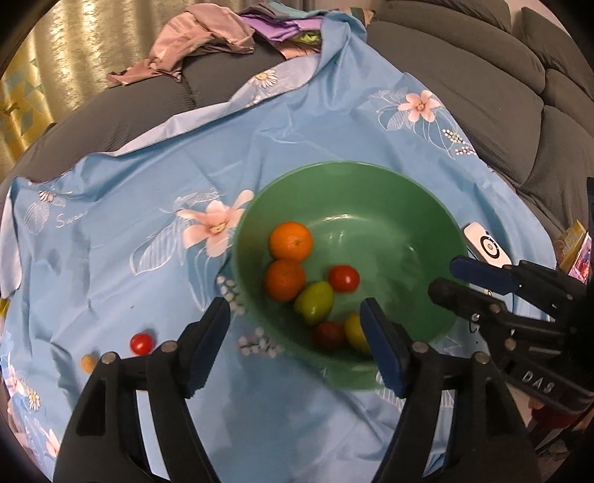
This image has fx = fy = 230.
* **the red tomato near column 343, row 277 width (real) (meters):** 0.031
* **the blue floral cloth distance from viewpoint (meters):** 0.251
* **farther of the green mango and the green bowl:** green bowl
